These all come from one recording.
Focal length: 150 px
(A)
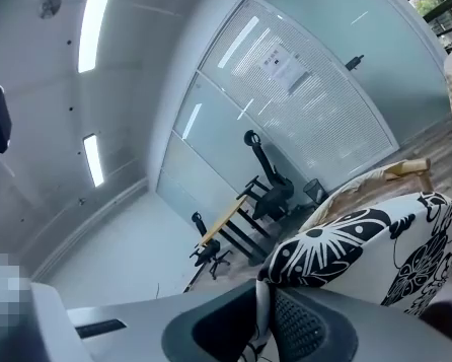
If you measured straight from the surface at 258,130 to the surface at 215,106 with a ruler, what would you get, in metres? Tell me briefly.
Roughly 0.69 m.
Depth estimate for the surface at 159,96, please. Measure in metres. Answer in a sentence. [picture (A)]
The surface at 159,96 sits about 2.50 m away.
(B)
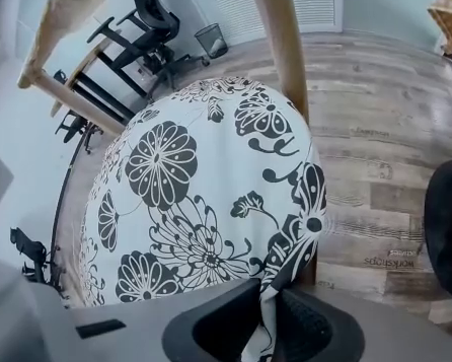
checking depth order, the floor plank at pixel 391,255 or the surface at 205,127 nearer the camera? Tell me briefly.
Looks like the surface at 205,127.
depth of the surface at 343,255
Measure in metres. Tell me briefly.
0.36 m, roughly.
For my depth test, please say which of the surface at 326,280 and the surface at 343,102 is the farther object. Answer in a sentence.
The more distant is the surface at 343,102.
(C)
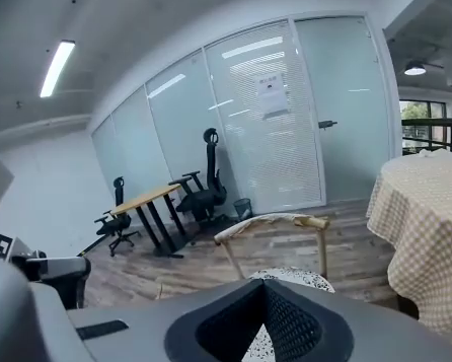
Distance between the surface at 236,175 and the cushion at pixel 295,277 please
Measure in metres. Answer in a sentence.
They're about 1.68 m apart.
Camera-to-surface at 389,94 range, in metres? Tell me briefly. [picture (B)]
0.46 m or so.
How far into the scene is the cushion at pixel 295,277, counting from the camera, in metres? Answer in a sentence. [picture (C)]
It's about 0.46 m away.
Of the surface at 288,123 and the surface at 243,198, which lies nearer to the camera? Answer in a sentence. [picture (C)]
I'd say the surface at 288,123.
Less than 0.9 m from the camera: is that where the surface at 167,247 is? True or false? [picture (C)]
False.
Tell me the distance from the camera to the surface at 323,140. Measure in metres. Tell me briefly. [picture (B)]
Looks like 0.54 m.
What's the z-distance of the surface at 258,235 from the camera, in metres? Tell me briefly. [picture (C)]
Looks like 1.57 m.
